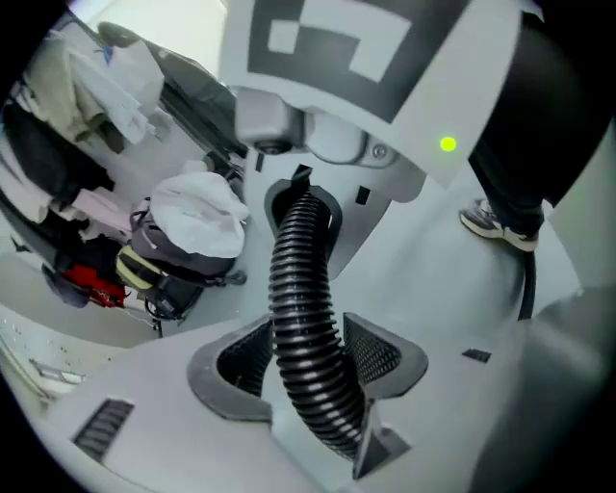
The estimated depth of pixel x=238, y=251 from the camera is 20.2 inches.
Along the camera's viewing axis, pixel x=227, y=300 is 21.2 inches out.
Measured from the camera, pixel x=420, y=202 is 15.8 inches away.
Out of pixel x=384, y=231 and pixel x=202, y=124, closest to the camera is pixel x=384, y=231.
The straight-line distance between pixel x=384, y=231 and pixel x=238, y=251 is 20.1 inches.
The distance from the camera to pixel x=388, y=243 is 15.7 inches.
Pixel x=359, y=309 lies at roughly 14.1 inches from the camera.
